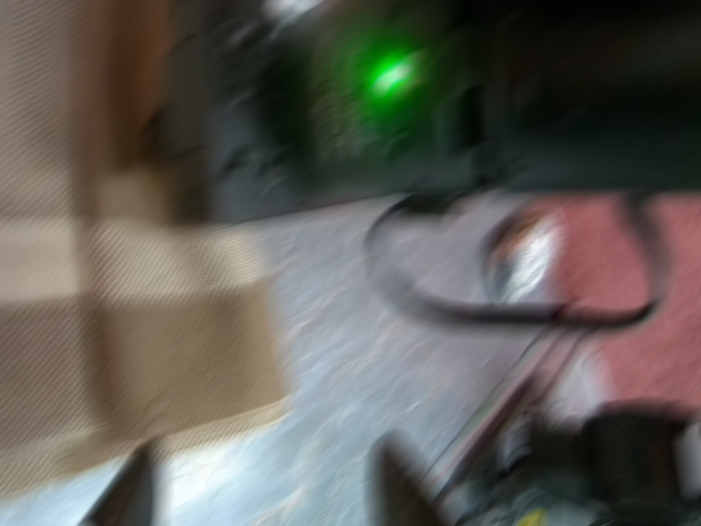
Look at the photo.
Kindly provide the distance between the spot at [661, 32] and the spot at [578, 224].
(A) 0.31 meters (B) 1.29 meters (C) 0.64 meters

C

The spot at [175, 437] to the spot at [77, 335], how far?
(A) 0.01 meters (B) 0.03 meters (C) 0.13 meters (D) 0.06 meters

D

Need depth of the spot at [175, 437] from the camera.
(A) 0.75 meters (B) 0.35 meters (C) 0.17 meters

C

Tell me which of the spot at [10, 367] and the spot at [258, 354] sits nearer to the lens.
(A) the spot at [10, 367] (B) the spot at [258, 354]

A

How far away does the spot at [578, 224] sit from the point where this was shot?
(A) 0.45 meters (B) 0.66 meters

B

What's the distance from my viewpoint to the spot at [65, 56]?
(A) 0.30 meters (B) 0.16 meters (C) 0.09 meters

B

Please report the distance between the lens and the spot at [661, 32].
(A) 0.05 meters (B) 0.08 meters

B

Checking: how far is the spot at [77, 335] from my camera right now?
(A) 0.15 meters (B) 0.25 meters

A

